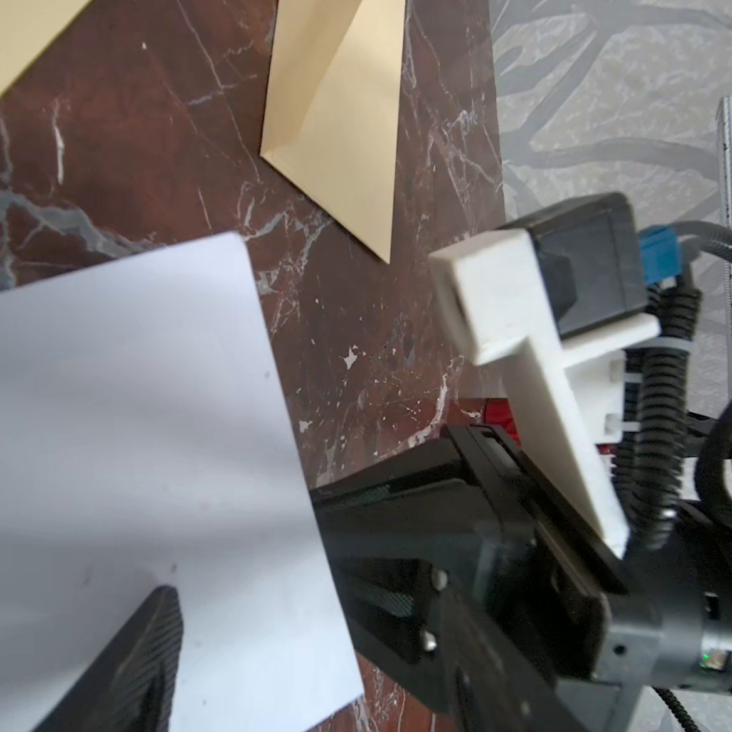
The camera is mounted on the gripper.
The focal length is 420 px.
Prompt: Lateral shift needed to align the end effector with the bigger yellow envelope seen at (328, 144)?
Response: right 0.9 cm

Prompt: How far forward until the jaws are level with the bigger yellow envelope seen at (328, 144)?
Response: 17.2 cm

